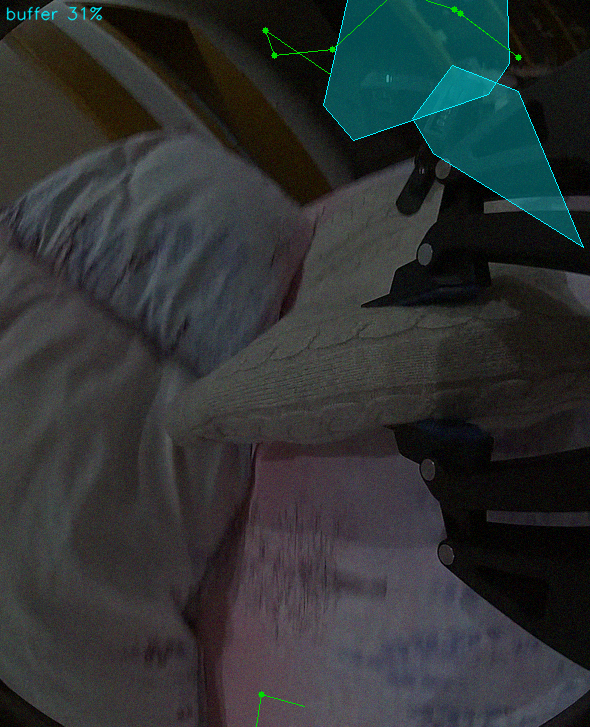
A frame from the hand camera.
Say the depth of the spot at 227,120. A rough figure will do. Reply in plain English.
The estimated depth of the spot at 227,120 from the camera is 46 inches.
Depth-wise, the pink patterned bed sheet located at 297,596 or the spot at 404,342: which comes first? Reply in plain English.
Of the pink patterned bed sheet located at 297,596 and the spot at 404,342, the camera is closer to the spot at 404,342.
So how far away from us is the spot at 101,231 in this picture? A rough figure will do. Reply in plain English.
In this image, the depth of the spot at 101,231 is roughly 9 inches.
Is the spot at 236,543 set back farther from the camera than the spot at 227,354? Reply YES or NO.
NO.
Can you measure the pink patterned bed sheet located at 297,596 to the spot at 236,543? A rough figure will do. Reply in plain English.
The Euclidean distance from the pink patterned bed sheet located at 297,596 to the spot at 236,543 measures 3 inches.
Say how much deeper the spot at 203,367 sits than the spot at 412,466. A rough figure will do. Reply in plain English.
Compared with the spot at 412,466, the spot at 203,367 is farther from the lens by 5 inches.
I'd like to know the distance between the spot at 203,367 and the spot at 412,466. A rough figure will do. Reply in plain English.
The distance separating the spot at 203,367 and the spot at 412,466 is roughly 8 inches.
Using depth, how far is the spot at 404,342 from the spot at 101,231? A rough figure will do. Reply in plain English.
In the real scene, the spot at 404,342 and the spot at 101,231 are separated by 12 inches, point to point.
